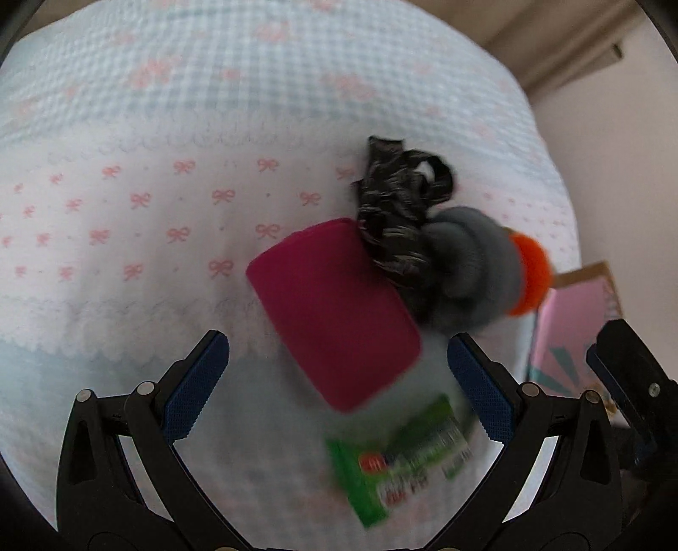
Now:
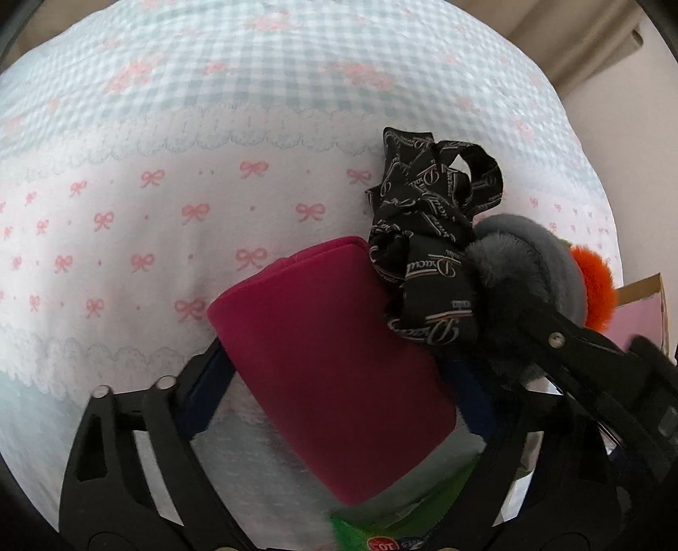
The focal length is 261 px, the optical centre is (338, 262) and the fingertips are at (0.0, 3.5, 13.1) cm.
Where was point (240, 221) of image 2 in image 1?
[259, 204]
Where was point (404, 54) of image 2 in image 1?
[385, 68]
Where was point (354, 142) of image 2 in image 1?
[342, 146]
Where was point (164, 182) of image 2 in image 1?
[195, 171]
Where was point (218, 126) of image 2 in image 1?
[238, 129]
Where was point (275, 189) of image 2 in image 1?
[284, 181]
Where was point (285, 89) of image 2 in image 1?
[288, 97]
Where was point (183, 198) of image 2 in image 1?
[212, 185]
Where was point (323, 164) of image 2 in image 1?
[319, 162]
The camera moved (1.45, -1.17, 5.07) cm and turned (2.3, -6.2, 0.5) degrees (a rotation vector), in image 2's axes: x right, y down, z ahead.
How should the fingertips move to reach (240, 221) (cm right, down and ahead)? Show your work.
In image 1: (259, 204)
Lens distortion: small
With the camera's turn undone = (259, 204) rotated by (-2.3, 6.2, -0.5) degrees = (289, 217)
Parallax in x = 289 − 240 = 49 px
Pixels from centre = 289 − 338 = -49 px
Depth = (focal length × move right − pixels from centre × move ahead) ÷ parallax = (261 × 1.45 − (-49) × 5.07) ÷ 49 = (378.45 − (-248.43)) ÷ 49 = 626.88 ÷ 49 = 12.8 cm
Right of the camera ≈ -5.1 cm
Down from the camera ≈ -2.1 cm
From the fingertips = (right, down, depth) − fingertips = (-5.1, -2.1, 12.8) − (0.0, 3.5, 13.1) = (-5.1, -5.6, -0.3) cm
If I closed now, would that point be between the fingertips? no
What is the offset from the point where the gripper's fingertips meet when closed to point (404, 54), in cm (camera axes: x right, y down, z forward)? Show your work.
In image 1: (385, 68)
Lens distortion: too large to triangulate
Depth ≈ 19.2 cm
Right of the camera ≈ 6.5 cm
Down from the camera ≈ -20.7 cm
From the fingertips = (right, down, depth) − fingertips = (6.5, -20.7, 19.2) − (0.0, 3.5, 13.1) = (6.5, -24.2, 6.1) cm
If I closed now, would that point be between the fingertips? no
